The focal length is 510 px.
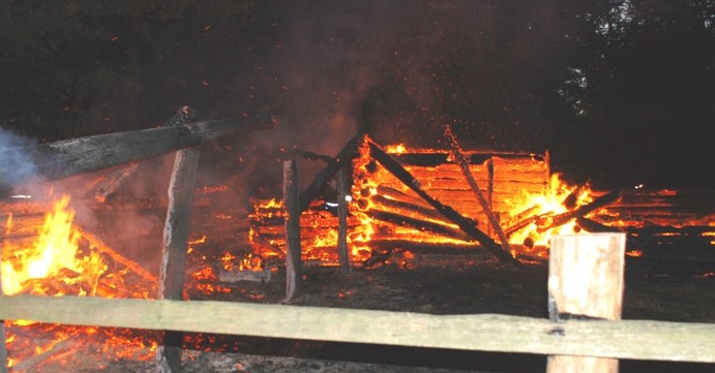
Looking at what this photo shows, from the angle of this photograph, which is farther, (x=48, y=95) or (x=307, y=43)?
(x=307, y=43)

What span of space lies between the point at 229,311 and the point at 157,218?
6270mm

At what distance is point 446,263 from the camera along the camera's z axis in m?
10.3

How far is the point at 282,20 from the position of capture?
14535mm

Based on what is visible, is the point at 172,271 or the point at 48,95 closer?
the point at 172,271

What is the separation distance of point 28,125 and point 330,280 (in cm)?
599

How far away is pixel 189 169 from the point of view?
495 centimetres

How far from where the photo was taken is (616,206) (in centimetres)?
1133

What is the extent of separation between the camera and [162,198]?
786 centimetres

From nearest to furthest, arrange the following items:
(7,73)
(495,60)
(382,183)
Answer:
(7,73) → (382,183) → (495,60)

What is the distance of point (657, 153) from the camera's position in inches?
703

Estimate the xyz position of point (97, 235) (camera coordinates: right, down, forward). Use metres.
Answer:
(-3.54, 0.66, 6.92)

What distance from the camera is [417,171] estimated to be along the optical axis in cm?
1205

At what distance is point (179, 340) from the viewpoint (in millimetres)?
4861

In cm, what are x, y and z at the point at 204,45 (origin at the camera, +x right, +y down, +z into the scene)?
(-388, -356, 1295)

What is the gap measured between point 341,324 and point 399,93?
1280cm

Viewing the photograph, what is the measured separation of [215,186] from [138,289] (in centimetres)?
318

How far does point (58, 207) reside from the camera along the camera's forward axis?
254 inches

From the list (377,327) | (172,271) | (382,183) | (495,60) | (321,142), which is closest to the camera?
(377,327)

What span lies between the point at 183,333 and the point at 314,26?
11069mm

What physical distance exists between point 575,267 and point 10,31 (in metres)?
9.36

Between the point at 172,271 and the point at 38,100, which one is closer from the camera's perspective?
the point at 172,271

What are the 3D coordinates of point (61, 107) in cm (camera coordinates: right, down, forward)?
(-551, -146, 945)
